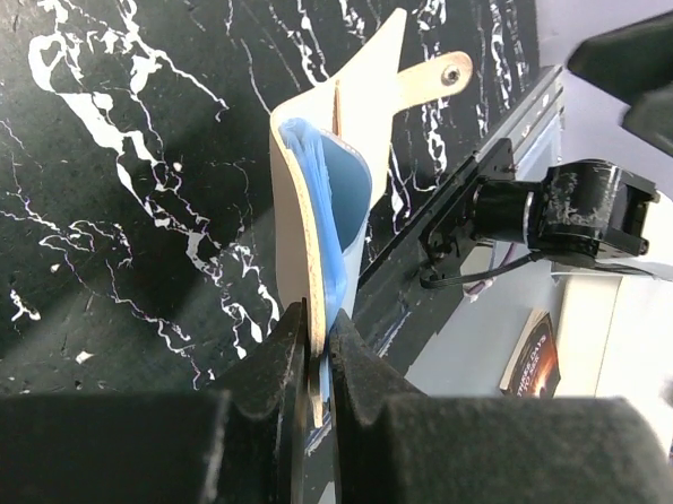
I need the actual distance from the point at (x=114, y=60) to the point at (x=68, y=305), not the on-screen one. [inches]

Best guess: 4.2 inches.

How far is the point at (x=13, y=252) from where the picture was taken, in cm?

It's 16.8 centimeters away.

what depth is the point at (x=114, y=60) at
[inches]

Looks like 7.4 inches.

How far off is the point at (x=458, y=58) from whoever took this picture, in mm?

228 millimeters or so.

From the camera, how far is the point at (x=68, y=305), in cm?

The camera is 18.6 centimeters from the point at (x=68, y=305).

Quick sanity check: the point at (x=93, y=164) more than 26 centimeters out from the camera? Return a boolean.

False

